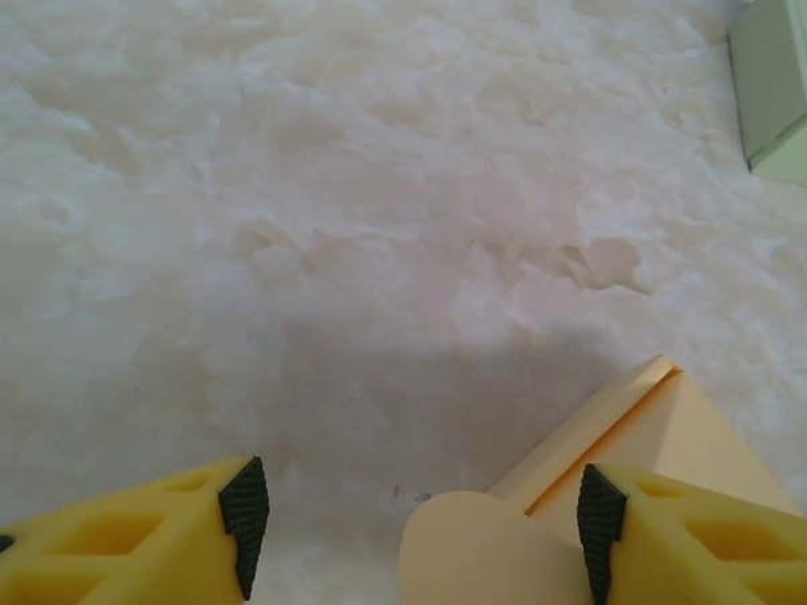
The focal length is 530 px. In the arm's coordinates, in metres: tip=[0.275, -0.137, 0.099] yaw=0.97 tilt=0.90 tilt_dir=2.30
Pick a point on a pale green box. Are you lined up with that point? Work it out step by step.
Pale green box: at (792, 43)
Spot straight below the gripper: (345, 501)
Error right in the image ~ 0.209 m
Error up in the image ~ 0.219 m
Image right, in the arm's axes = (cos(yaw), sin(yaw)) = (cos(0.97), sin(0.97)) = (0.565, 0.825)
Image up, in the arm's axes = (-sin(yaw), cos(yaw)) = (-0.825, 0.565)
Move = error right * image right + error up * image up = 0.209 * (0.565, 0.825) + 0.219 * (-0.825, 0.565) = (-0.063, 0.296) m
Target = tip + move = (0.275, -0.137) + (-0.063, 0.296) = (0.212, 0.159) m
Length of the move = sqrt((-0.063)**2 + 0.296**2) = 0.303 m
Lined up (within 0.02 m)? 0.303 >= 0.02, so no
